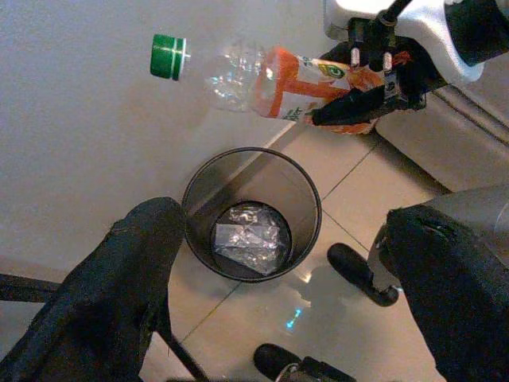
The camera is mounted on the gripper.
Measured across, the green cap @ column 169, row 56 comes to 2.1 cm.
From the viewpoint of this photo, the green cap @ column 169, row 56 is 21.6 cm away.
